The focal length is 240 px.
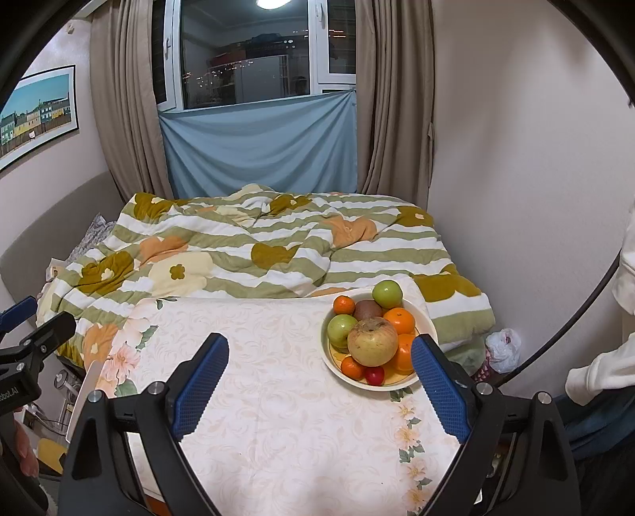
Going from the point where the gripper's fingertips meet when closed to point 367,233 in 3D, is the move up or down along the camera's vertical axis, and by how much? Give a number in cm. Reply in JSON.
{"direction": "up", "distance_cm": 19.7}

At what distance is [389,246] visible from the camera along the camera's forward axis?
941 millimetres

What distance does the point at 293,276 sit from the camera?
73.6cm

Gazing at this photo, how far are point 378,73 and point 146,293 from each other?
4.956 ft

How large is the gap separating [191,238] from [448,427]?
1.108 meters

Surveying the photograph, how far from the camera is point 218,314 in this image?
45.9 cm

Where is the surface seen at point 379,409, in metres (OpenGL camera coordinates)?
(0.089, -0.202, -0.309)

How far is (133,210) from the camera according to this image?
0.975 metres

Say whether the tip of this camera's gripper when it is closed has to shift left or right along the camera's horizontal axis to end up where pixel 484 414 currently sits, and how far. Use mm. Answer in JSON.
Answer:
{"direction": "right", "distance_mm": 52}

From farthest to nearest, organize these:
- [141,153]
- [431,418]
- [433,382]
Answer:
[141,153], [431,418], [433,382]

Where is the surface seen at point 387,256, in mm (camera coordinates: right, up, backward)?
(261, 58, -899)

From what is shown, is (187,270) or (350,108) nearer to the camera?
(187,270)

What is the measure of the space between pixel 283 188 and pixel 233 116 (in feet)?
2.005

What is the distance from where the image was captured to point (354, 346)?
1.021ft

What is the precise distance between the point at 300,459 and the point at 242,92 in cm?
173.4

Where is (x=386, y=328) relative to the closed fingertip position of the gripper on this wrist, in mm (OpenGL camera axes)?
(90, -40, -186)

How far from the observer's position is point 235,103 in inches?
48.17

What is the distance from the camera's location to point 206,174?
1.480 meters

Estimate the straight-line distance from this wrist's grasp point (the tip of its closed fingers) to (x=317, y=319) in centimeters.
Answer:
32.4

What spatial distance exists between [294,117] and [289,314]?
132.5 centimetres

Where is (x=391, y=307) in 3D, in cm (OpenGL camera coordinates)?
(12.6, -6.3, -40.7)

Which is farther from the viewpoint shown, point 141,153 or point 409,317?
point 141,153

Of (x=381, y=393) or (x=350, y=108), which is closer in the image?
(x=381, y=393)

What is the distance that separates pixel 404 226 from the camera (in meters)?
1.046

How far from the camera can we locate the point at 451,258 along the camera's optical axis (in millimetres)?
1118

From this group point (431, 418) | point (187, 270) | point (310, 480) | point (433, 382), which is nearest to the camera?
point (433, 382)

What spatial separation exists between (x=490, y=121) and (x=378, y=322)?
937 mm
